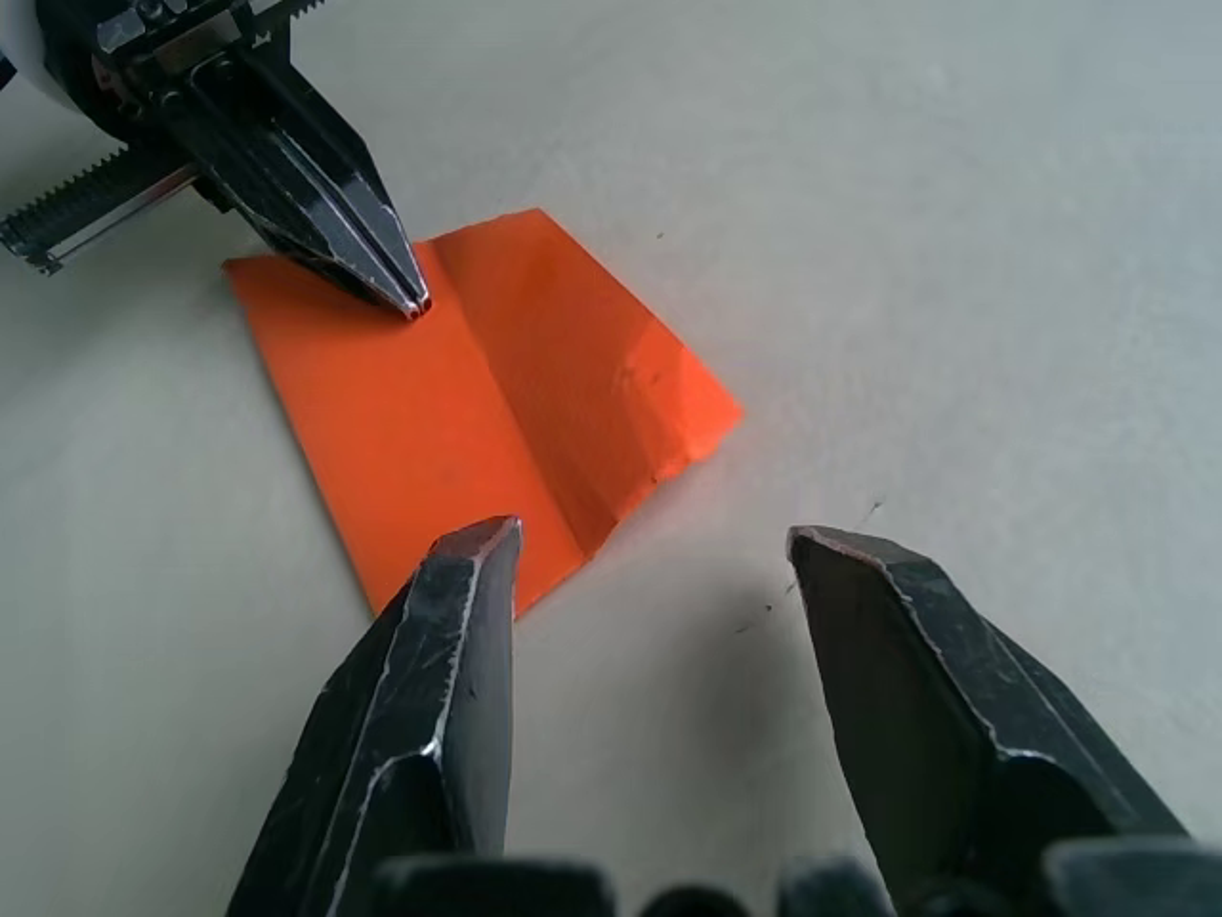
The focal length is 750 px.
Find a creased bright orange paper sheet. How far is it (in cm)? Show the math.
Position in the image: (537, 400)
Opposite edges: (309, 465), (654, 315)
Apparent size = sqrt((654 - 309)^2 + (465 - 315)^2) = 376 px
True size: about 7.9 cm
Distance = focal length * true size / apparent size = 750 * 7.9 / 376 = 15.8 cm
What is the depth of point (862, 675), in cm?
7.8
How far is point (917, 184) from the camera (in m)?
0.14
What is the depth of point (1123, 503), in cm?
10.1
